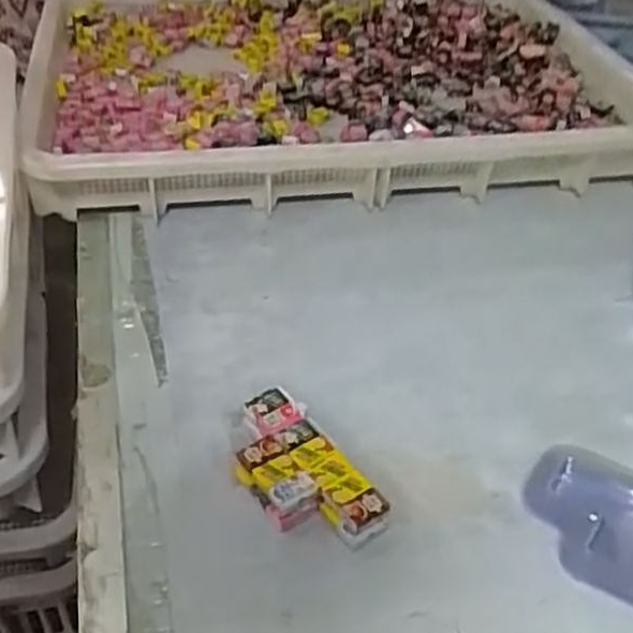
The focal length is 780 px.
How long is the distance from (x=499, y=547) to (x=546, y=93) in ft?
1.939

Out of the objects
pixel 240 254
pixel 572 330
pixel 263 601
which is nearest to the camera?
pixel 263 601

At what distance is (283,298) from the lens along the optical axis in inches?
24.39

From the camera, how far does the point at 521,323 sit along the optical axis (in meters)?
0.600

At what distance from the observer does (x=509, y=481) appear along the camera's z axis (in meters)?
0.475

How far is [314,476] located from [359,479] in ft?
0.087

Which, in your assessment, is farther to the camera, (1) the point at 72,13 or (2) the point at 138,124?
(1) the point at 72,13

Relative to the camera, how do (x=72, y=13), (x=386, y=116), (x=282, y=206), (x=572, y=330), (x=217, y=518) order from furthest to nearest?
(x=72, y=13), (x=386, y=116), (x=282, y=206), (x=572, y=330), (x=217, y=518)

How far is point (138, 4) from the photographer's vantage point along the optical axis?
0.994 m

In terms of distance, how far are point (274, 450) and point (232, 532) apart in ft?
0.183

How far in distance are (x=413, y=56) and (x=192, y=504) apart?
2.241 ft

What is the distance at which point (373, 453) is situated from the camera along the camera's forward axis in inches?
19.57

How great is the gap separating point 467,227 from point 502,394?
239 millimetres

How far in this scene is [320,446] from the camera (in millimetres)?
470

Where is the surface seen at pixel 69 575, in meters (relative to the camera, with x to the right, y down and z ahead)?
(-0.206, 0.216, 0.635)

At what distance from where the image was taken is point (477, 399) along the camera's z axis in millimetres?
522

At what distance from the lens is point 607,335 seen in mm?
602

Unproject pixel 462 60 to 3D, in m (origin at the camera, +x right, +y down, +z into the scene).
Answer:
(0.172, -0.300, 0.953)

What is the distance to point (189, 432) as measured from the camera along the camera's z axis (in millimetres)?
507

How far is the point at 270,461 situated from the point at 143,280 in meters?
0.248

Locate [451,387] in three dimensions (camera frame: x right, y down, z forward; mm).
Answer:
(91, 49, 532)

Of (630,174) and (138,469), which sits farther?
(630,174)

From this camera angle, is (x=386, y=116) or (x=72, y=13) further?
(x=72, y=13)
